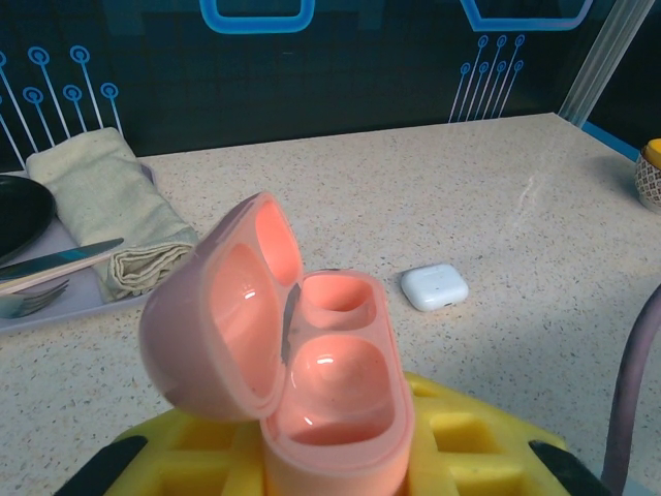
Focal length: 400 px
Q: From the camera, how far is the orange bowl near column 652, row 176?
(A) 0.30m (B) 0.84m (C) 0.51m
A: C
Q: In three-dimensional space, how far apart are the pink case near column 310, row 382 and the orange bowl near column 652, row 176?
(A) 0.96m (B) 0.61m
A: B
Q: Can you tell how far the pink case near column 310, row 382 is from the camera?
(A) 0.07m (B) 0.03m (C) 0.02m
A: A
